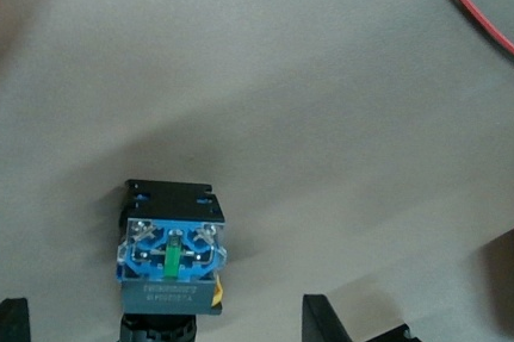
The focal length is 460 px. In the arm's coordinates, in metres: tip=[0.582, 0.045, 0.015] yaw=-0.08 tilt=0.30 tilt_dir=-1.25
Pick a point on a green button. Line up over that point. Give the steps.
Green button: at (167, 300)
Spot straight below the gripper: (169, 306)
Error right in the picture ≈ 0.000 m
Error up in the picture ≈ 0.005 m
Picture right, in the arm's axes = (cos(yaw), sin(yaw)) = (cos(-0.08), sin(-0.08)) = (0.997, -0.080)
Picture up, in the arm's axes = (-sin(yaw), cos(yaw)) = (0.080, 0.997)
Move = error right * picture right + error up * picture up = 0.000 * (0.997, -0.080) + 0.005 * (0.080, 0.997) = (0.000, 0.005) m
Target = tip + move = (0.582, 0.045) + (0.000, 0.005) = (0.582, 0.050) m
Distance to move = sqrt(0.000^2 + 0.005^2) = 0.005 m
Lined up to begin with (within 0.02 m)? 0.005 < 0.02, so yes
